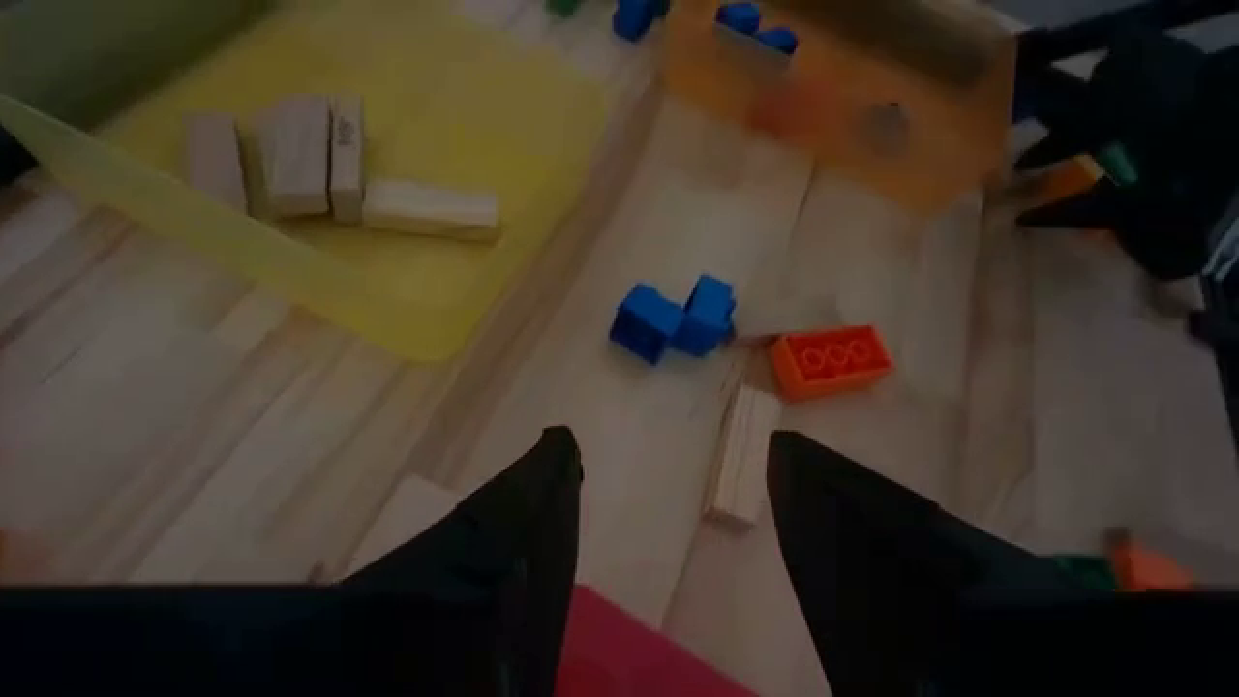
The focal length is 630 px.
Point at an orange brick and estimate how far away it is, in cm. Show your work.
Position in the image: (833, 361)
Edges: (825, 331), (837, 392)
Size in pixels = sqrt((837 - 825)^2 + (392 - 331)^2) = 62 px
Physical size: about 3.6 cm
Depth = focal length * physical size / size in pixels = 630 * 3.6 / 62 = 36.6 cm
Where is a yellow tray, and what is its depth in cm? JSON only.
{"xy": [484, 115], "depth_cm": 40.3}
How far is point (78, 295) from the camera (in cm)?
29.5
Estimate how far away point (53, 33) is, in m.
0.30
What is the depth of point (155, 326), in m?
0.30
